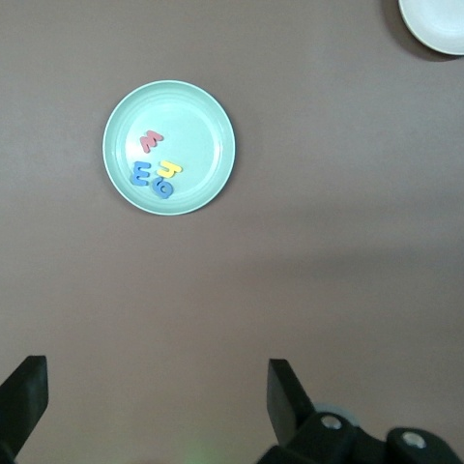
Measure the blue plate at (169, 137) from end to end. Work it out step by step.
Actual size ~ 20.0 cm
Edges: (168, 80), (168, 215)
Apparent size = 215 - 80 = 135 px
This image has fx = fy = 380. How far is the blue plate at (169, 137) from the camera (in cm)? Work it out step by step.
Depth = focal length * actual size / apparent size = 380 * 20.0 / 135 = 56.3 cm
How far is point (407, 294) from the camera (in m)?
0.63
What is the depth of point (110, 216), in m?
0.61
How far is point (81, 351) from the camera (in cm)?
64.9
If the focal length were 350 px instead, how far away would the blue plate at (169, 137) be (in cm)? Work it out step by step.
Depth = focal length * actual size / apparent size = 350 * 20.0 / 135 = 51.9 cm
